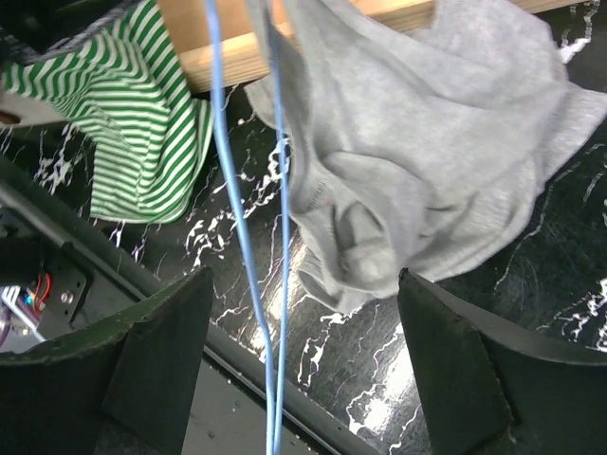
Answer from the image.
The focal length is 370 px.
How far into the scene is the spot at x=573, y=16, counting from the camera, in cm? Roughly is fine. Answer: 28
distance camera the spot at x=498, y=132
Measure in cm. Roughly is fine. Answer: 26
What's the distance to the spot at x=282, y=328 from the camera position, in cm? Roughly is fine. Answer: 35
What's the range from the camera to the spot at x=539, y=122, in cm? Roughly is fine. Answer: 25
How far does the spot at x=335, y=139 lie from the point of view of this shot, in cm? Roughly is fine. Answer: 29
is the spot at x=478, y=318 nearer to camera compared to the spot at x=204, y=167
Reply YES or NO. Answer: YES
how far apart the spot at x=478, y=318 and the spot at x=498, y=132
Measure in cm. Roughly is fine. Answer: 21
